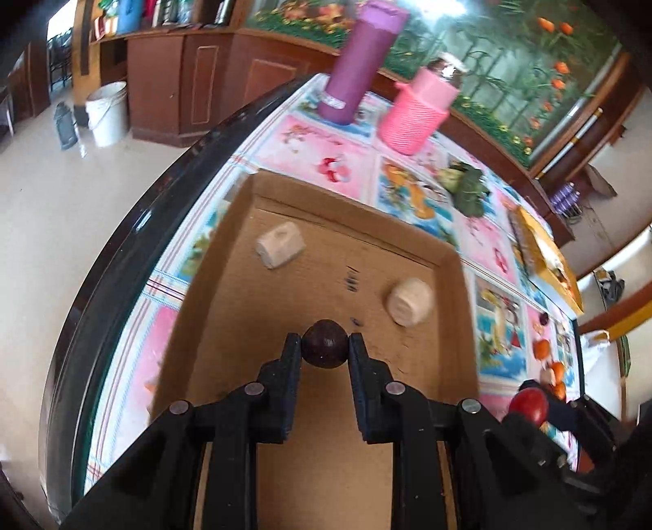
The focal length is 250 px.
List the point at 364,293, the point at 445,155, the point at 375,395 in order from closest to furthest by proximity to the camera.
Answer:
1. the point at 375,395
2. the point at 364,293
3. the point at 445,155

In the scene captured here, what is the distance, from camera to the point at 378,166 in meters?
0.313

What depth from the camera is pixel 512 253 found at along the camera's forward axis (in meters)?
0.363

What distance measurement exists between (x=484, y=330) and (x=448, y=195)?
0.729 feet

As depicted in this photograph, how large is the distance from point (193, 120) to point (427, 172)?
1.357 metres

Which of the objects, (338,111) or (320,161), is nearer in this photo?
(320,161)

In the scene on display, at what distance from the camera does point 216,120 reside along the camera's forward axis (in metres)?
1.148

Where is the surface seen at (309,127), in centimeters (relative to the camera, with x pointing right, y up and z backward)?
(-2.1, 20.5, -30.8)

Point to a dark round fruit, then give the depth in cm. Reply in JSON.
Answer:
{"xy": [325, 343], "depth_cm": 11.6}

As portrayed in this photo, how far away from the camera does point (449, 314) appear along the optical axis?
211 mm

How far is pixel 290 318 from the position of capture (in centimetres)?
17.1

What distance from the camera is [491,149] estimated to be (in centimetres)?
100.0

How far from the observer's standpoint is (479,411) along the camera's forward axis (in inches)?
2.24

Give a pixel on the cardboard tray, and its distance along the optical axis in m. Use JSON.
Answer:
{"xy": [228, 228], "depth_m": 0.167}

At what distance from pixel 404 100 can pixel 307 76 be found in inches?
10.00

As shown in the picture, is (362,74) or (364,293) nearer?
(364,293)

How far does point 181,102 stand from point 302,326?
1.423 metres

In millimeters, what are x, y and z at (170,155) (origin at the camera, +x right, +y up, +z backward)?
(-883, 680, -1122)

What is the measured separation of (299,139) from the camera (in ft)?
0.935
